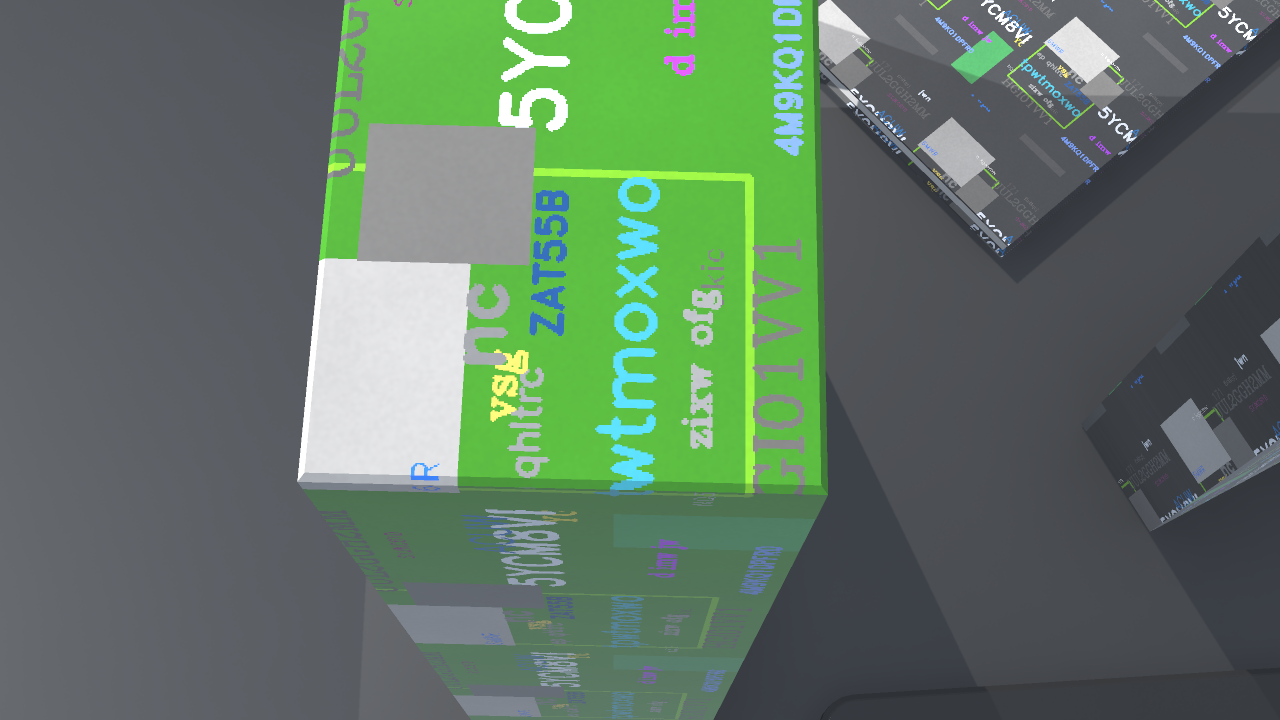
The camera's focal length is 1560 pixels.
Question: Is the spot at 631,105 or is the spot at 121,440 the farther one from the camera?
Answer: spot at 121,440

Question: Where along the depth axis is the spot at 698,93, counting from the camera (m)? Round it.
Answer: 0.18

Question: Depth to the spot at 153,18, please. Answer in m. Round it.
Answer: 0.51

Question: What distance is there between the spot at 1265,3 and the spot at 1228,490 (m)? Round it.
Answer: 0.16

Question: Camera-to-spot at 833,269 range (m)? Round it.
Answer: 0.48

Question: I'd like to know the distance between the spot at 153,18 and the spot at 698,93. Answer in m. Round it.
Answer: 0.38

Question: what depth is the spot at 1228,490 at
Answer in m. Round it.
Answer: 0.46

